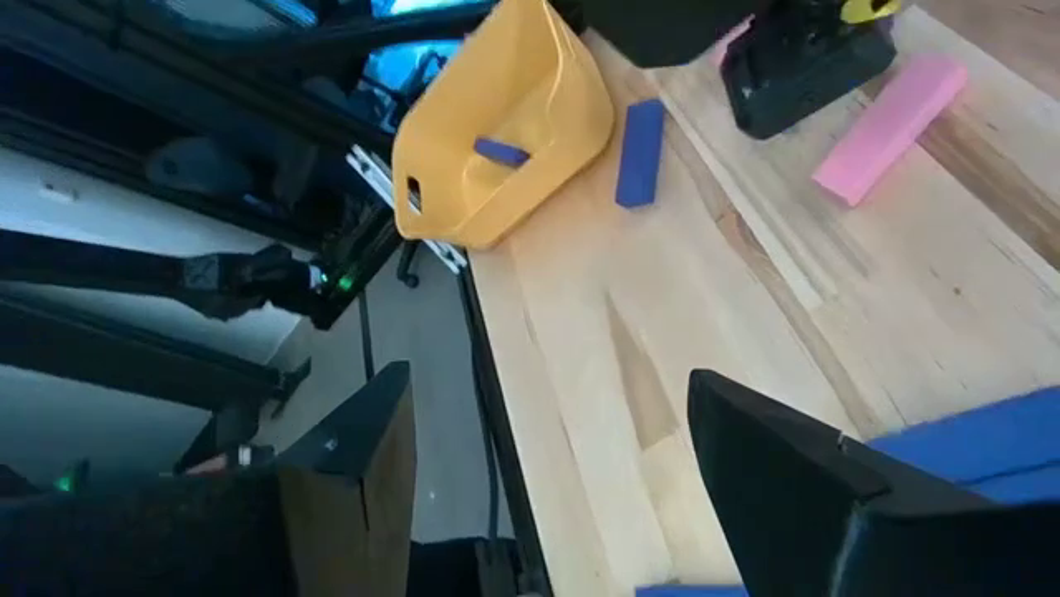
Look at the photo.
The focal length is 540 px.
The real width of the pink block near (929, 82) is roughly 2.7 centimeters.
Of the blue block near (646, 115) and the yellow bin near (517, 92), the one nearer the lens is the blue block.
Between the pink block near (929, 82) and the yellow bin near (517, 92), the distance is 33.4 centimeters.
